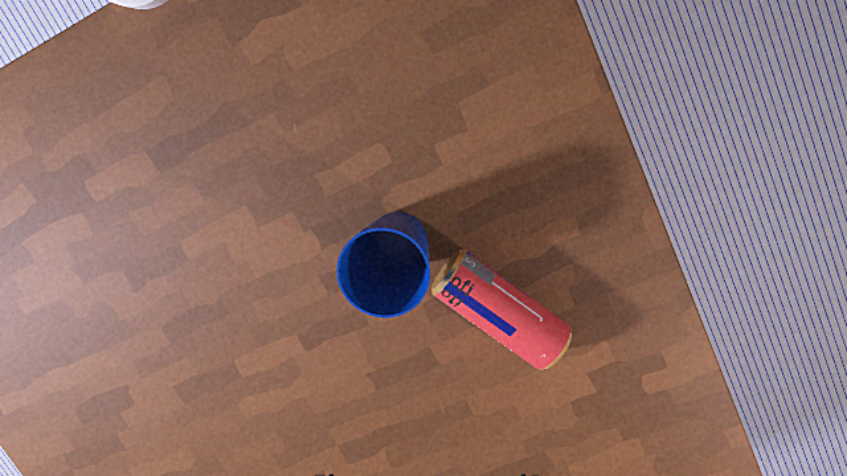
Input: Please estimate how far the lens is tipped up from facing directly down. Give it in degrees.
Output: 16°
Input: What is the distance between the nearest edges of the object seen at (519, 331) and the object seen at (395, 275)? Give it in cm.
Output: 1.8 centimeters
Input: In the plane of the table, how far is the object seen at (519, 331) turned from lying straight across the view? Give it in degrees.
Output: 36°
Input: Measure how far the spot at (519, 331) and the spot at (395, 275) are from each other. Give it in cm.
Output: 12.8 centimeters
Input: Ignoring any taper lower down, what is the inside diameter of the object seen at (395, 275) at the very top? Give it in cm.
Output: 7.2 centimeters
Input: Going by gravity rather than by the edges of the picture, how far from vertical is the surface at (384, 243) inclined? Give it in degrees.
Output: 90°
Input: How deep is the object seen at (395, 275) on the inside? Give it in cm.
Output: 10.3 centimeters
